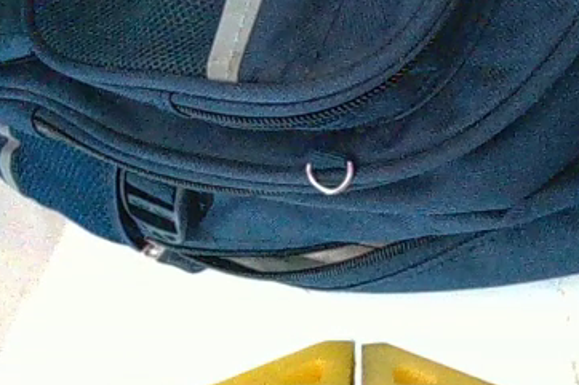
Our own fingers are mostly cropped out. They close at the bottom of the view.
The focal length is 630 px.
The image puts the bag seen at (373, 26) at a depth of 5.6 inches.
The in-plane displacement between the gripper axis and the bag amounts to 0.1 inches right and 1.3 inches up.
